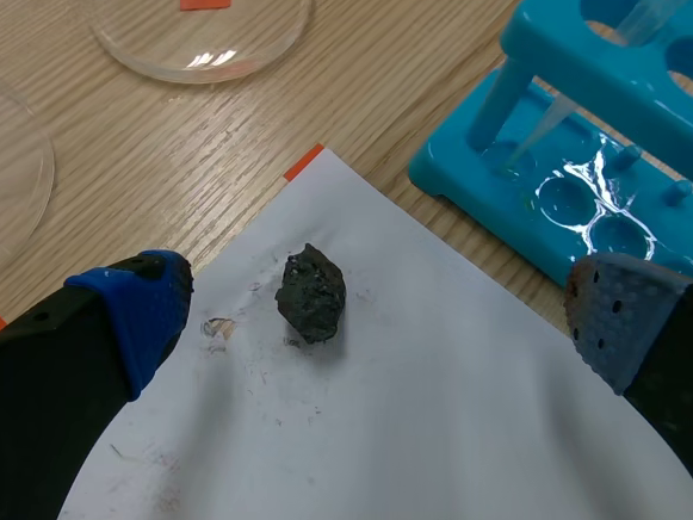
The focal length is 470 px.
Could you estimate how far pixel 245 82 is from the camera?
18.0 cm

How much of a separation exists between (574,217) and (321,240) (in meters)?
0.083

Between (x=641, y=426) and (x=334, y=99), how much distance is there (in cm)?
15.2

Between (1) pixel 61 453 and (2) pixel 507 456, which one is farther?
(2) pixel 507 456

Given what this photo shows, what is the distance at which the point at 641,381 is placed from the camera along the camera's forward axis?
91mm

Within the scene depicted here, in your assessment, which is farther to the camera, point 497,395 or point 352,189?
point 352,189

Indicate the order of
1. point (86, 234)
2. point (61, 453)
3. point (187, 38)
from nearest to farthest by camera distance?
point (61, 453)
point (86, 234)
point (187, 38)

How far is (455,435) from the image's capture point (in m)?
0.139

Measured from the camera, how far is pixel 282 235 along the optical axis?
0.158 metres

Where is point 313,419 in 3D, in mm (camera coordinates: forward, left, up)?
(137, 10, -47)

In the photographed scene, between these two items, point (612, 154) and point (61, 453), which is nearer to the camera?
point (61, 453)

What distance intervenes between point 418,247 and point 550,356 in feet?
0.180

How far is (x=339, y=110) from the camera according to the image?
0.179 m

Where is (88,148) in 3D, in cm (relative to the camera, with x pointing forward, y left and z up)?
(16.4, 9.1, 4.0)

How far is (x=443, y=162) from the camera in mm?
156

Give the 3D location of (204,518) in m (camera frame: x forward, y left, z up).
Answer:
(0.125, 0.039, -0.071)

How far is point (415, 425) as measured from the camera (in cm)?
13.9

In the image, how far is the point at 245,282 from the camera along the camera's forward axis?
0.151 m

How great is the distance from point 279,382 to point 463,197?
0.084m

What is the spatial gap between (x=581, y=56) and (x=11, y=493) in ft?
0.419

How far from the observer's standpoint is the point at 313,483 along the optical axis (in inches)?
5.15

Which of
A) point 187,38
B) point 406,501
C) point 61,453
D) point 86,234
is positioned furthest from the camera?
point 187,38
